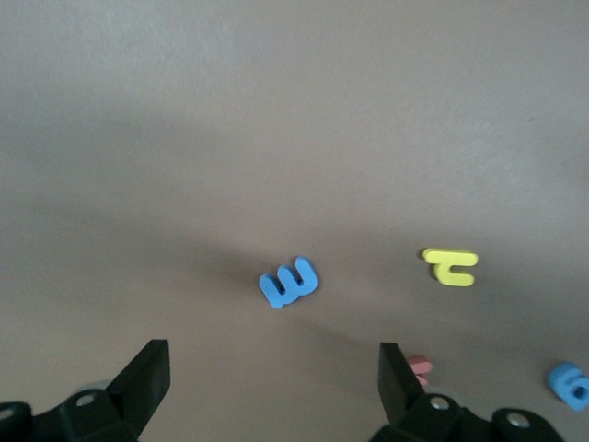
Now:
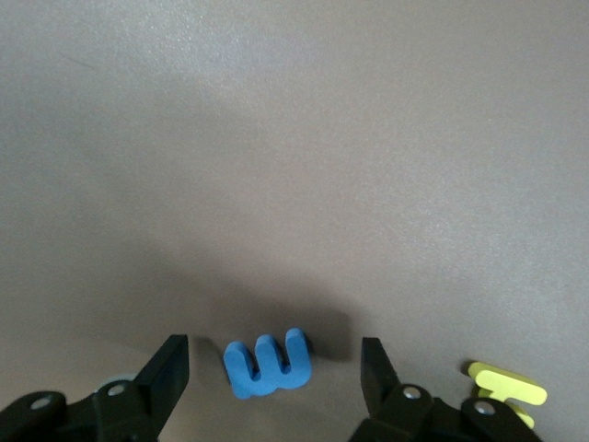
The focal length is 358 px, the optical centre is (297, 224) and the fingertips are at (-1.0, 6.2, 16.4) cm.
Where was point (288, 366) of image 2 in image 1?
[302, 281]
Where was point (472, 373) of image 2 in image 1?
[424, 255]
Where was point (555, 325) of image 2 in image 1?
[475, 210]
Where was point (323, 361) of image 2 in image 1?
[324, 271]
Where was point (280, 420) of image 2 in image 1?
[307, 317]
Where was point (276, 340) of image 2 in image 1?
[290, 266]
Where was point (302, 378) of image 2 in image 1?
[313, 286]
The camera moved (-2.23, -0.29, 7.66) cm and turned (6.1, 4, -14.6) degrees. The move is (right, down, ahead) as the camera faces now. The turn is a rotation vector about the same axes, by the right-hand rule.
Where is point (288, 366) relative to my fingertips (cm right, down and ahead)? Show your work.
Same point in image 1: (302, 281)
Lens distortion: small
Without the rotation = (302, 281) rotated by (-6.1, -4, 14.6) degrees = (257, 317)
Shift in y = 317 - 366 = -49 px
Pixels from centre = 317 - 224 = 93 px
Depth = (focal length * move down - pixels from centre * move ahead) / shift = (358 * (-0.29) - 93 * 7.66) / (-49) = (-103.82 - 712.38) / (-49) = -816.2 / (-49) = 16.7 cm
Right of the camera = (x - centre x) * depth / focal length = (288 - 297) * 16.7 / 358 = -0.4 cm
Down from the camera = (y - centre y) * depth / focal length = (366 - 224) * 16.7 / 358 = 6.6 cm
Offset = (right, down, depth) - fingertips = (-0.4, 6.6, 16.7) - (-1.0, 6.2, 16.4) = (0.6, 0.4, 0.3) cm
Would the fingertips close on that exact spot? yes
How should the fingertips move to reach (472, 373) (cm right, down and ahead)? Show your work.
Same point in image 1: (424, 255)
Lens distortion: small
Without the rotation = (424, 255) rotated by (-6.1, -4, 14.6) degrees = (382, 320)
Shift in x = 382 - 472 = -90 px
Pixels from centre = 382 - 297 = 85 px
Depth = (focal length * move right - pixels from centre * move ahead) / shift = (358 * (-2.23) - 85 * 7.66) / (-90) = (-798.34 - 651.1) / (-90) = -1449.44 / (-90) = 16.1 cm
Right of the camera: about 8.0 cm
Down from the camera: about 6.8 cm
Offset = (right, down, depth) - fingertips = (8.0, 6.8, 16.1) - (-1.0, 6.2, 16.4) = (9.0, 0.6, -0.3) cm
Would the fingertips close on that exact spot? no
